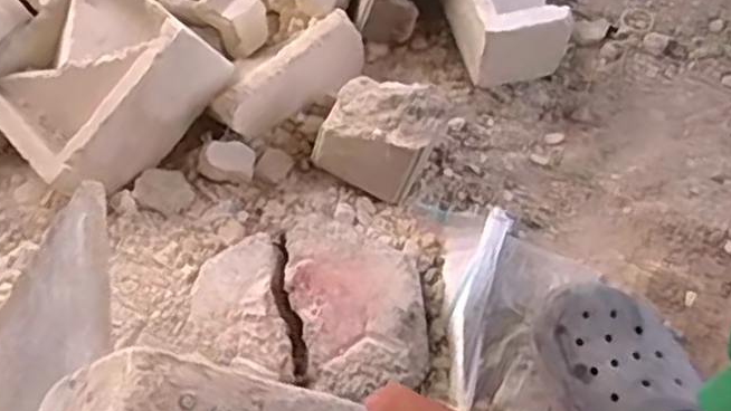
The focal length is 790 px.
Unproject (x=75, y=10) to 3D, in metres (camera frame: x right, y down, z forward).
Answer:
(-0.308, -0.208, 0.826)

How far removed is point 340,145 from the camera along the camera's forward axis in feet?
2.538

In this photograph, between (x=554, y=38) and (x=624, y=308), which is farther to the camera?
(x=554, y=38)

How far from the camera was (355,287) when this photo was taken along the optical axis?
0.712 metres

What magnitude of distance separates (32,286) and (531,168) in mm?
492

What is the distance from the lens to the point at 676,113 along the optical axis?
83.7 centimetres

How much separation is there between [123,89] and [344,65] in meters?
0.235

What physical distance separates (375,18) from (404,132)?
18.4cm

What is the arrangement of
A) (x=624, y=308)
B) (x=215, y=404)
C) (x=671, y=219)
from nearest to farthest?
1. (x=215, y=404)
2. (x=624, y=308)
3. (x=671, y=219)

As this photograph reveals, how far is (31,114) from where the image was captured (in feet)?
2.699

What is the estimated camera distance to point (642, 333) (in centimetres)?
67.0

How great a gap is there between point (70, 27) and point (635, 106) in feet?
1.999

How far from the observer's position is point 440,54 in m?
0.906

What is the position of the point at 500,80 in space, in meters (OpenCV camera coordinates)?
(0.151, -0.140, 0.868)

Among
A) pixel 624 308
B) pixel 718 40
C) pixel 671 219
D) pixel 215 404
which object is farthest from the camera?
pixel 718 40

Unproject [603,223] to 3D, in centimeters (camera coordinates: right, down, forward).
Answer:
(23.9, 1.7, 79.0)

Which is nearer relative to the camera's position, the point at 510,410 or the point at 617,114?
the point at 510,410

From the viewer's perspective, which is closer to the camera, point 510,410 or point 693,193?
point 510,410

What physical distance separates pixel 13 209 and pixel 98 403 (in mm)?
511

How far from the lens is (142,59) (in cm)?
74.5

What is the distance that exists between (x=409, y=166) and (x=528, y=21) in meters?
0.200

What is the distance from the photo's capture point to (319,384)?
68.4 cm

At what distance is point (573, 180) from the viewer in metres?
0.816
